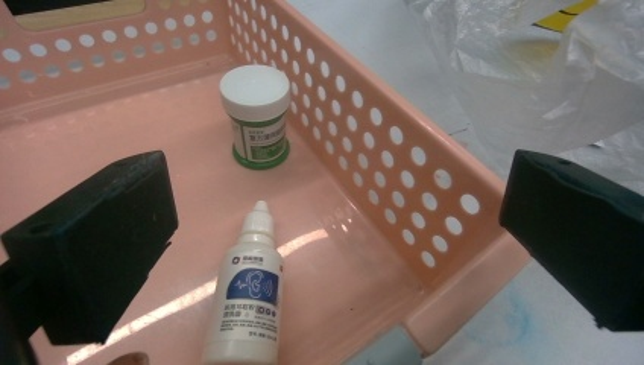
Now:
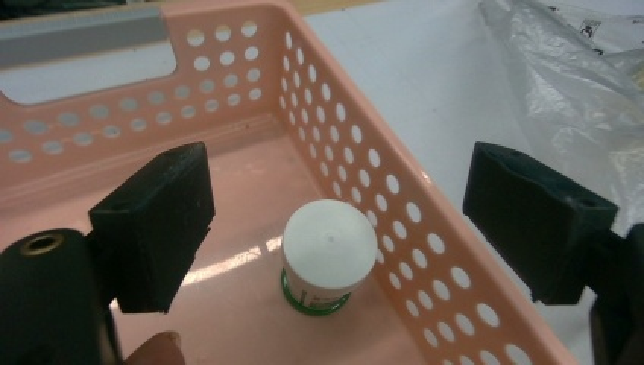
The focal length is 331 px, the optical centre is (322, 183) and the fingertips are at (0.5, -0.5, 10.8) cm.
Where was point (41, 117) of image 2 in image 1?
[41, 41]
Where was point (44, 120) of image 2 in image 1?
[44, 44]
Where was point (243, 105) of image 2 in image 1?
[202, 45]
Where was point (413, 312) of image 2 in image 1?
[330, 149]
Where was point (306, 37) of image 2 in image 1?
out of view
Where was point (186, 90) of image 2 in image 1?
[154, 26]
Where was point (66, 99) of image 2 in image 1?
[60, 27]
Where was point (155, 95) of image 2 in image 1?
[130, 28]
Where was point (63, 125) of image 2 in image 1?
[59, 51]
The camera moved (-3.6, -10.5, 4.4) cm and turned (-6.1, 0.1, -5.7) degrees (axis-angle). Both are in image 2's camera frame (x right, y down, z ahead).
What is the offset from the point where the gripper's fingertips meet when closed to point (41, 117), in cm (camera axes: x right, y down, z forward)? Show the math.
In image 1: (41, 41)
Lens distortion: small
Without the rotation = (41, 41) rotated by (6.1, -0.1, 5.7) degrees = (42, -33)
Disparity in y = -33 − 117 = -150 px
Pixels from centre = -33 − 183 = -216 px
Depth = (focal length × move down − pixels from centre × move ahead) / disparity = (331 × (-10.5) − (-216) × 4.4) / (-150) = (-3475.5 − (-950.4)) / (-150) = -2525.1 / (-150) = 16.8 cm
Right of the camera ≈ -14.4 cm
Down from the camera ≈ -3.4 cm
From the fingertips = (right, down, depth) − fingertips = (-14.4, -3.4, 16.8) − (0.5, -0.5, 10.8) = (-14.9, -2.9, 6.0) cm
Between the fingers? no
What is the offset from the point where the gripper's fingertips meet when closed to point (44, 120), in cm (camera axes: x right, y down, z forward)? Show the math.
In image 1: (44, 44)
Lens distortion: small
Without the rotation = (44, 44) rotated by (6.1, -0.1, 5.7) degrees = (45, -29)
Disparity in y = -29 − 120 = -149 px
Pixels from centre = -29 − 183 = -212 px
Depth = (focal length × move down − pixels from centre × move ahead) / disparity = (331 × (-10.5) − (-212) × 4.4) / (-149) = (-3475.5 − (-932.8)) / (-149) = -2542.7 / (-149) = 17.1 cm
Right of the camera = (x − centre x) × depth / focal length = (44 − 322) × 17.1 / 331 = -14.4 cm
Down from the camera = (y − centre y) × depth / focal length = (120 − 183) × 17.1 / 331 = -3.3 cm
From the fingertips = (right, down, depth) − fingertips = (-14.4, -3.3, 17.1) − (0.5, -0.5, 10.8) = (-14.9, -2.8, 6.3) cm
Between the fingers? no
